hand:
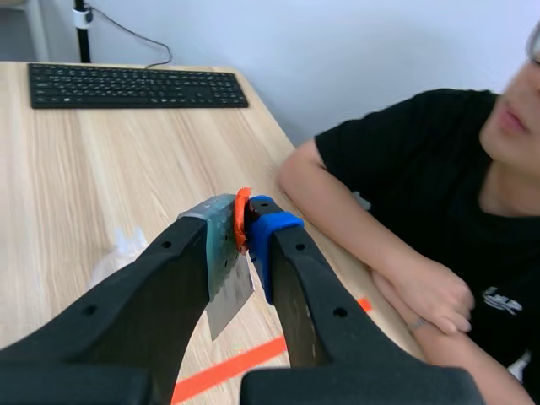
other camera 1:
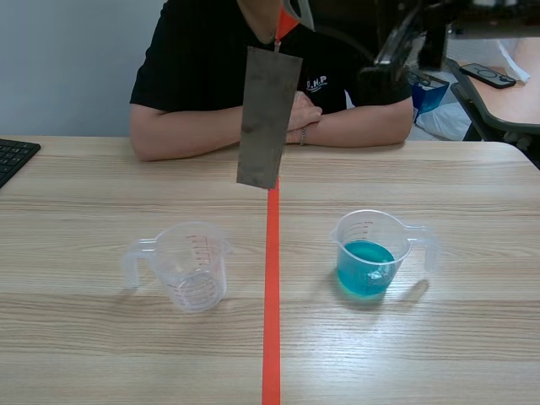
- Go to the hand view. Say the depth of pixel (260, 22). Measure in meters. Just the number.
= 0.749
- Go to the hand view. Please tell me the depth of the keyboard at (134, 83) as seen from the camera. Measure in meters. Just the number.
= 0.657
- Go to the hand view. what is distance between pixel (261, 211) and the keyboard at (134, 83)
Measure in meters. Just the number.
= 0.656
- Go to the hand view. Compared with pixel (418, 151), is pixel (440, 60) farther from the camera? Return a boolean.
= True
